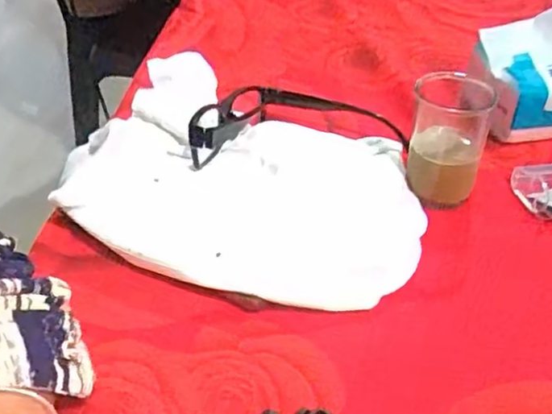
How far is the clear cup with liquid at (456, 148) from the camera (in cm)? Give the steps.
Endpoints: (458, 72), (442, 208)
Actual span ~ 9.4 cm
Span in the image = sqrt((458 - 442)**2 + (208 - 72)**2) = 137 px
Focal length ~ 600 px
Distance = focal length * actual span / span in the image = 600 * 9.4 / 137 = 41.2 cm
